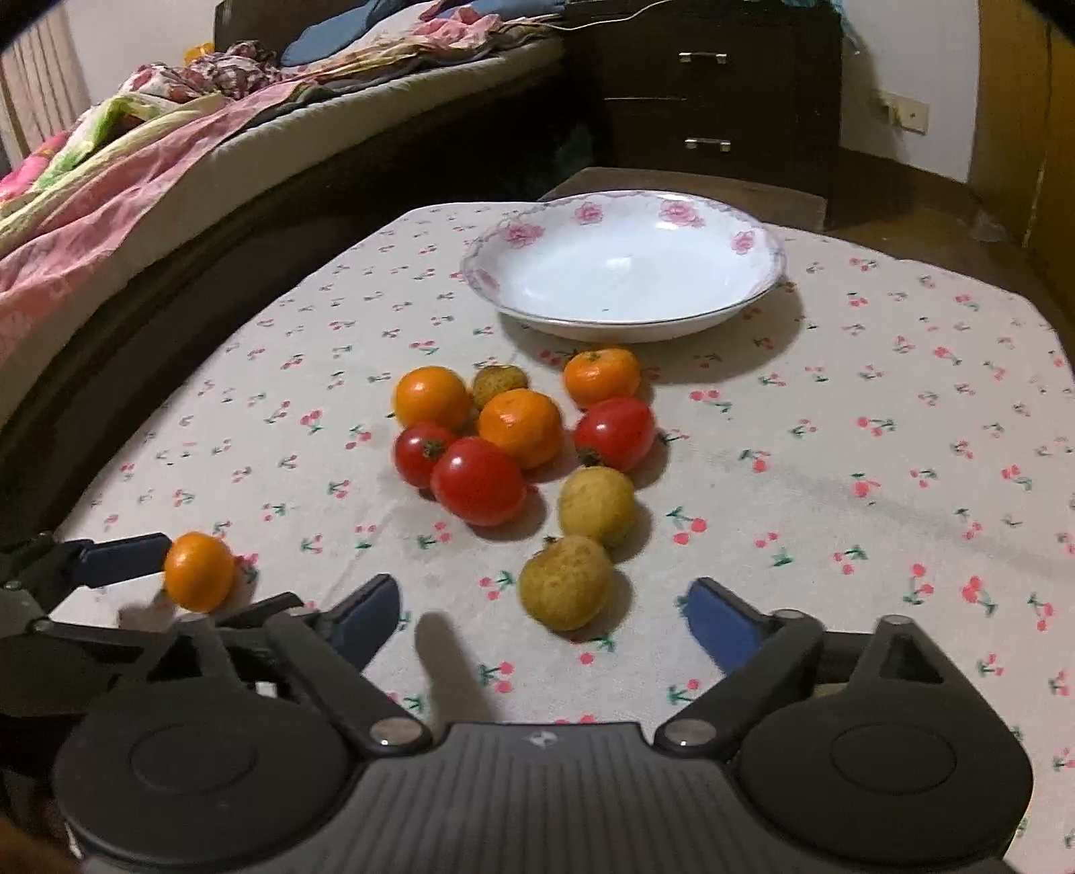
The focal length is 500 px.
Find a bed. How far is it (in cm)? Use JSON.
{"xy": [167, 169], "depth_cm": 27.0}
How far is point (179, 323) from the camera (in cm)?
31.5
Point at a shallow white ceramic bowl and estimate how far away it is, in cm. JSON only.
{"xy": [753, 246], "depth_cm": 26.2}
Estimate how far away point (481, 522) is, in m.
0.180
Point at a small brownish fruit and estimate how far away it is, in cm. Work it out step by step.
Position in the image: (498, 385)
Edges: (472, 394), (523, 369)
Apparent size = √((523 − 472)² + (394 − 369)²) = 57 px
Actual size ≈ 2.5 cm
Distance from the camera = focal length × actual size / apparent size = 500 × 2.5 / 57 = 21.9 cm
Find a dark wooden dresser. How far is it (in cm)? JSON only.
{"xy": [706, 101], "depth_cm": 76.6}
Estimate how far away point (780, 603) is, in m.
0.151
